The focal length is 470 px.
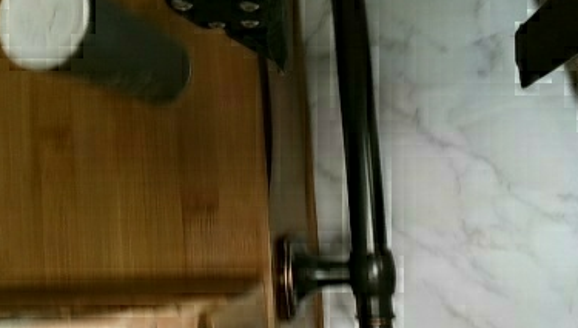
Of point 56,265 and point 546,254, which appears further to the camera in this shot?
point 546,254

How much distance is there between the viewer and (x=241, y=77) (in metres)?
0.26

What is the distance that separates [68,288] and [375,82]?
25.2 centimetres

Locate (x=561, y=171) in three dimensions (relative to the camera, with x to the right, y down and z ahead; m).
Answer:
(0.192, 0.005, 0.330)

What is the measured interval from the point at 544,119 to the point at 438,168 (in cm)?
8.1

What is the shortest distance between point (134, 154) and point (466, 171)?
23.1 cm

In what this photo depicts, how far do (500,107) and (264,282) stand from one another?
218mm

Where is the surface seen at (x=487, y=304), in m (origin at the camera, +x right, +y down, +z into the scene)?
(0.143, 0.101, 0.340)

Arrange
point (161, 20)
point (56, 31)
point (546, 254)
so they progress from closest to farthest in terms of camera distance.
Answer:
1. point (56, 31)
2. point (161, 20)
3. point (546, 254)

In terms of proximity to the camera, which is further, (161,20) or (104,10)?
(161,20)

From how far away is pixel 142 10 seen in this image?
0.28 metres

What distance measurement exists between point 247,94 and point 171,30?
59 mm

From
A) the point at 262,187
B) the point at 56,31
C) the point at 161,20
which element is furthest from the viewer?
the point at 161,20

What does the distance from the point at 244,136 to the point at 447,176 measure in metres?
0.17

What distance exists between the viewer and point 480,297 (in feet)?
1.12

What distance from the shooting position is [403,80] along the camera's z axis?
1.194 ft

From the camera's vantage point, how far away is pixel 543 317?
32.9 cm

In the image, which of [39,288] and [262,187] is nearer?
[262,187]

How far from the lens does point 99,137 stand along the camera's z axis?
280mm

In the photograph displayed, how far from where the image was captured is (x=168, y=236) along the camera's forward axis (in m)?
0.27

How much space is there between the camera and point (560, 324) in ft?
1.07

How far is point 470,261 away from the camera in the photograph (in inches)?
13.55

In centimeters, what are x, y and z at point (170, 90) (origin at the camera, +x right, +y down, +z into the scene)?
(-6.3, -4.0, 25.7)
